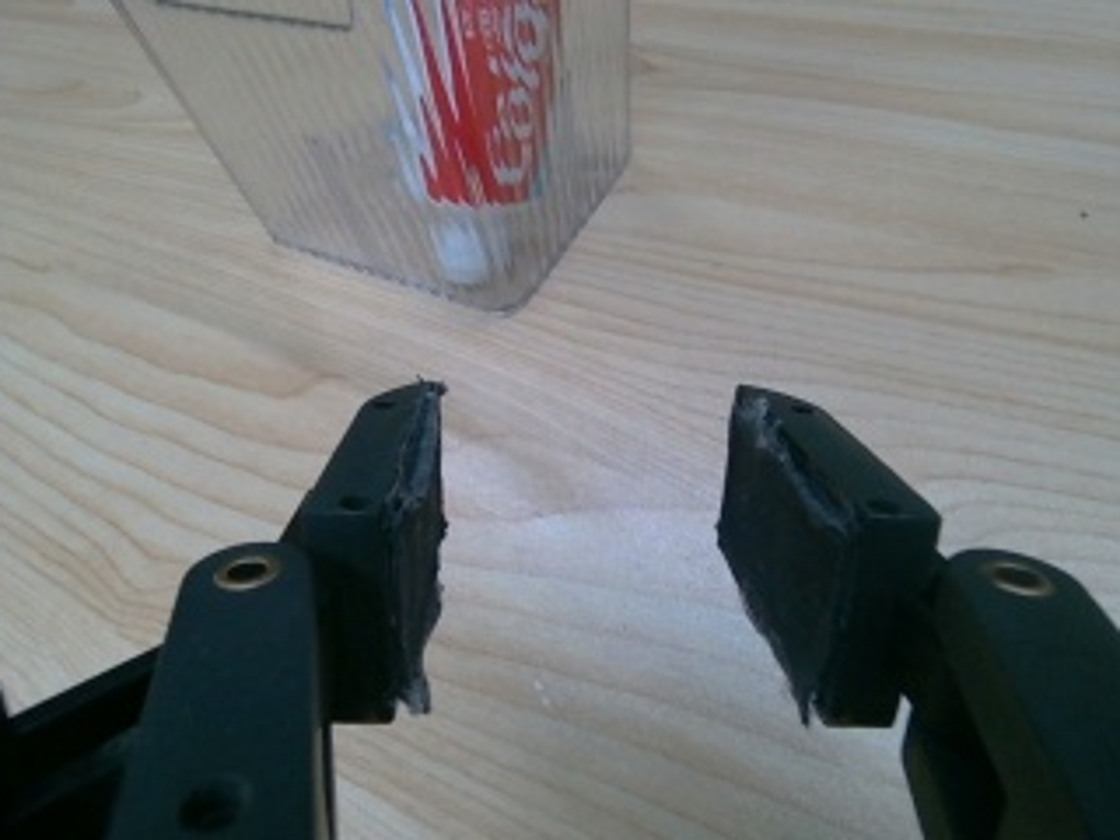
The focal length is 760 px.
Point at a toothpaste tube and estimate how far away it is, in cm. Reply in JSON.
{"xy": [470, 92], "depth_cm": 16.1}
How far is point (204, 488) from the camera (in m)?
0.201
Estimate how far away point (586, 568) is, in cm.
16.9
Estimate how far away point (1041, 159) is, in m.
0.213
